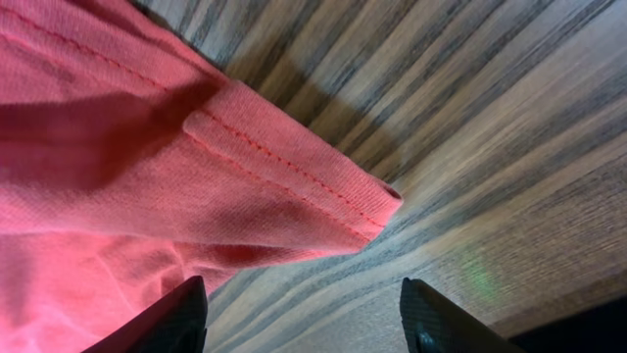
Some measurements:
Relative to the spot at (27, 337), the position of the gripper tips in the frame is higher.
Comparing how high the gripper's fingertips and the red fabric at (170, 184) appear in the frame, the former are lower.
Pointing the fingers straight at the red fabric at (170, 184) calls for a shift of 3 cm to the left and 4 cm up.
